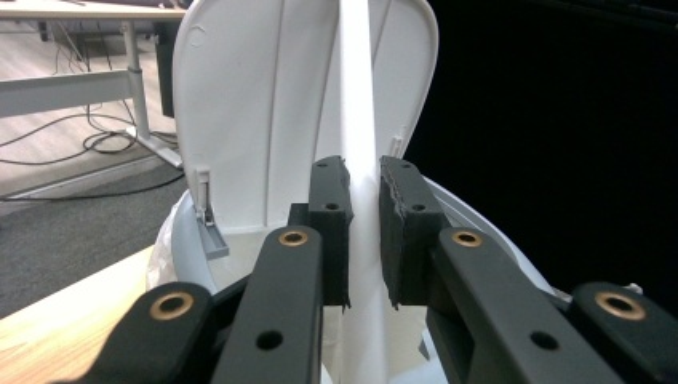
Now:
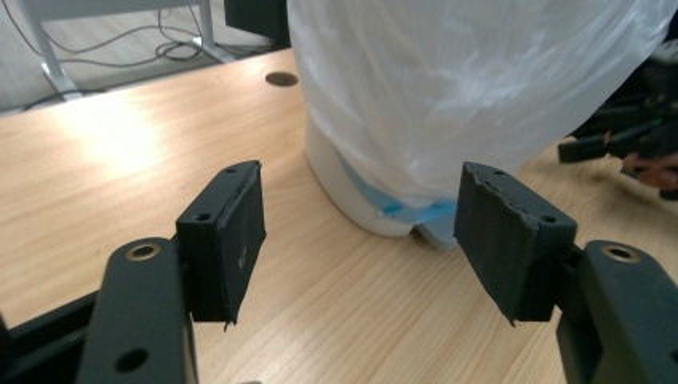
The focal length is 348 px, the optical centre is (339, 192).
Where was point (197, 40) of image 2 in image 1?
[131, 130]
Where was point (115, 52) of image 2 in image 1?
[34, 146]
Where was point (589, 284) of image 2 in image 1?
on the gripper
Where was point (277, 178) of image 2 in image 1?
out of view
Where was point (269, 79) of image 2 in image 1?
hidden
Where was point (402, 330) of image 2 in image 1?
out of view
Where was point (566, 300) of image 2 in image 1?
on the gripper
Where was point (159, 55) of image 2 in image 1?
[86, 148]
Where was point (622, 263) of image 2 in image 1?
on the gripper
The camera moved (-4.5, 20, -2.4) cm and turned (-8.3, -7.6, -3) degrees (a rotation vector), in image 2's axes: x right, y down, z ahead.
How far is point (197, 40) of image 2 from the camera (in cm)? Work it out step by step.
Same point in image 1: (131, 130)
Lens distortion: small
With the camera's turn undone = (131, 130) rotated by (8.3, 7.6, 3) degrees = (188, 73)
Parallax in y = 73 - 40 = 33 px
Pixels from centre = 73 - 192 = -119 px
Depth = (focal length · move down - pixels from centre · move ahead) / parallax = (348 · 20 - (-119) · (-2.4)) / 33 = (6960 - 285.6) / 33 = 6674.4 / 33 = 202.3 cm
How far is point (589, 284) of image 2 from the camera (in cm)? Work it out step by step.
Same point in image 1: it moves with the camera, so can't triangulate
Depth ≈ 6.5 cm
